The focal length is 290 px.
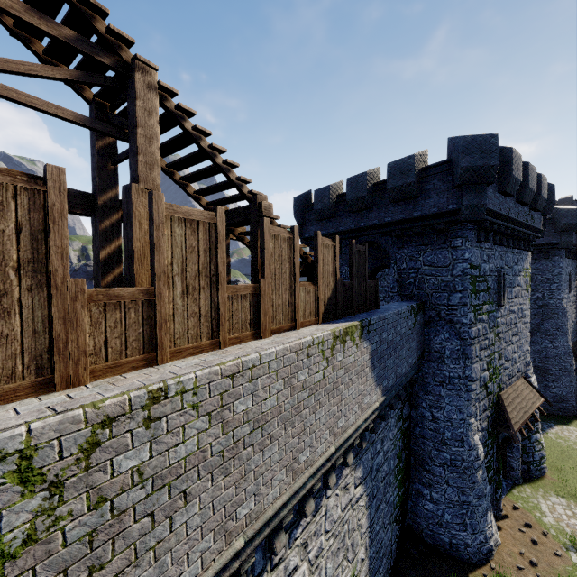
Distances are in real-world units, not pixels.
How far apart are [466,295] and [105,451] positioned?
13270mm

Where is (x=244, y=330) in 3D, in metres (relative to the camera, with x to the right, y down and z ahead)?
(-0.75, 0.72, 4.98)

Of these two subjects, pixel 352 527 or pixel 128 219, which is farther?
pixel 352 527

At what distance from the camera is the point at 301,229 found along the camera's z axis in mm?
19266

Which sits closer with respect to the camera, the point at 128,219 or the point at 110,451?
the point at 110,451

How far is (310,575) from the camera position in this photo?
21.0 ft

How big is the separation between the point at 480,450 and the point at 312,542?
9.64m

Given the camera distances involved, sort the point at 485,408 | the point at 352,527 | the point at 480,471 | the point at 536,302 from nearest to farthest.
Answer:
the point at 352,527
the point at 480,471
the point at 485,408
the point at 536,302

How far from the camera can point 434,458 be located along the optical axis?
12.3m

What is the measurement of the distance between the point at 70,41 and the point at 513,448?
23283 millimetres

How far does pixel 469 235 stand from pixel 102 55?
13023 millimetres

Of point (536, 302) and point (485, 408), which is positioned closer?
point (485, 408)

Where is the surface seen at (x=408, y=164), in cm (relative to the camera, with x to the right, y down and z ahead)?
(535, -551, 1283)

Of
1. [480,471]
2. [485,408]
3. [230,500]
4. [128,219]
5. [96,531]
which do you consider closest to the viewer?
[96,531]

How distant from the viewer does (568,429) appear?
2172 cm

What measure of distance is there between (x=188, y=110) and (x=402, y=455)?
1415cm

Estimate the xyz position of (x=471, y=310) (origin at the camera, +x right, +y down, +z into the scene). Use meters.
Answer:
(7.77, 0.93, 12.21)

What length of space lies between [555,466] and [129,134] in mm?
26333

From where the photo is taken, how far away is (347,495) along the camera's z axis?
7.93 m

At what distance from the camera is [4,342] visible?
101 inches

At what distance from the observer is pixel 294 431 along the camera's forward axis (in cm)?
503

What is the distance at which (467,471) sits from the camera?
38.9 feet

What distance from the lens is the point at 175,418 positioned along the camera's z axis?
3.20 metres
